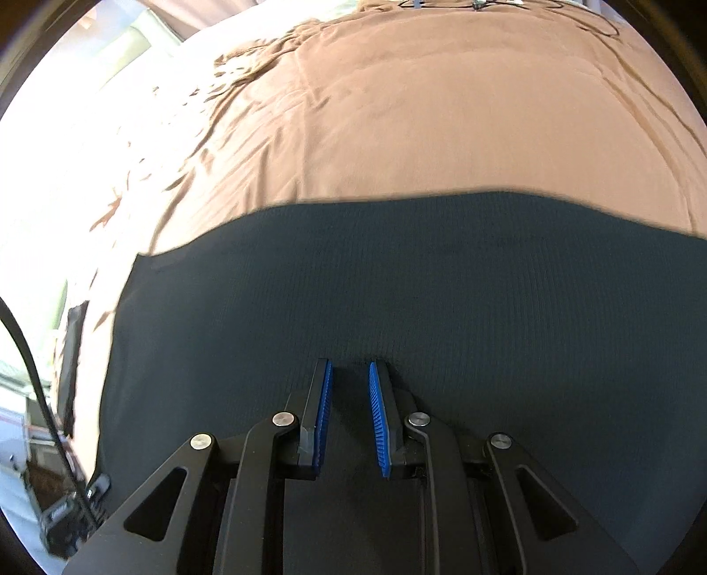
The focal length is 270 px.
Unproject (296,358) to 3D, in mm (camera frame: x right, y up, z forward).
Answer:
(-27, -30, 131)

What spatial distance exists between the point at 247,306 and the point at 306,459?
11.4cm

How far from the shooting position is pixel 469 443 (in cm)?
6.8

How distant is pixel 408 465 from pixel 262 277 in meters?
0.13

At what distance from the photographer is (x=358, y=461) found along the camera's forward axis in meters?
0.10

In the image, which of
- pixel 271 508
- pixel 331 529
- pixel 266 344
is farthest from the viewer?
pixel 266 344

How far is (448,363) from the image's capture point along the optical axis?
0.357 ft

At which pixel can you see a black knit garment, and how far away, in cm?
[398,288], 12.7 cm

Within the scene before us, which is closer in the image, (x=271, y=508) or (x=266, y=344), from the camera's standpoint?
(x=271, y=508)

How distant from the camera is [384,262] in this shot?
0.436 feet

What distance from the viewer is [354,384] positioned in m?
0.12

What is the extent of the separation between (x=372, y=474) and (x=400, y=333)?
63 millimetres

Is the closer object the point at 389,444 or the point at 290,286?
the point at 389,444

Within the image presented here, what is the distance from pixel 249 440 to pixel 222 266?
14.8 cm

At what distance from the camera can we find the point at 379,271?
0.434 feet

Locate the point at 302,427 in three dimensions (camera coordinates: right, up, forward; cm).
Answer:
(-1.4, -3.6, 7.1)

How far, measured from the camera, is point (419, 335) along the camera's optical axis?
0.12 m

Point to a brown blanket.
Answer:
[442, 111]

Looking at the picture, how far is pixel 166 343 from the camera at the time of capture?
19.2cm
